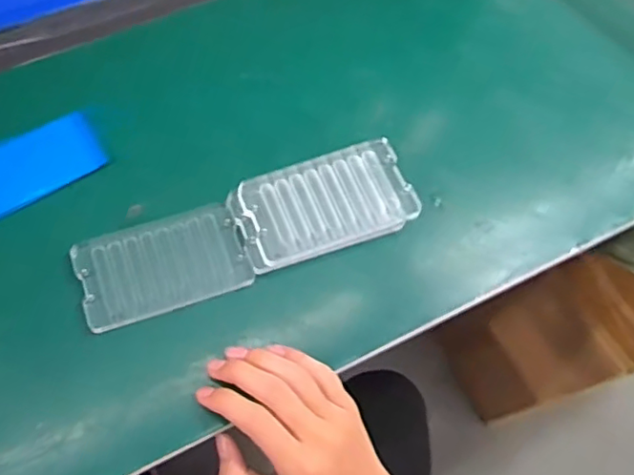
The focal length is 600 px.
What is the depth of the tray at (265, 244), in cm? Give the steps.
Opposite edges: (81, 303), (409, 183)
Physical size: about 25.7 cm
Size in the image = sqrt((409 - 81)^2 + (303 - 183)^2) = 349 px
Distance = focal length * physical size / size in the image = 600 * 25.7 / 349 = 44.2 cm
